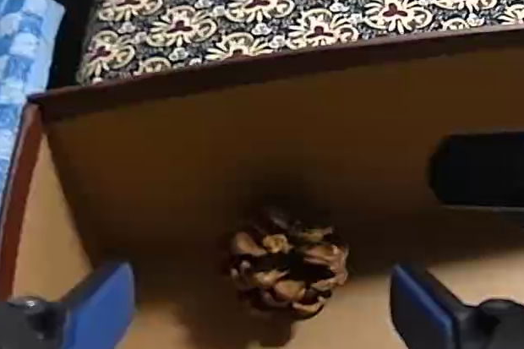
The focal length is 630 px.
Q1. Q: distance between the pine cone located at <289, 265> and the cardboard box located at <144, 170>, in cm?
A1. My estimate is 6.7 centimeters.

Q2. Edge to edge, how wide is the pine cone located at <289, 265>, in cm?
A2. Around 4.7 centimeters, I'd say.

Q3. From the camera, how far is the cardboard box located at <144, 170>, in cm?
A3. 24.0 centimeters from the camera.

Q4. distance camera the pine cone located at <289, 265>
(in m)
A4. Somewhere near 0.240 meters.

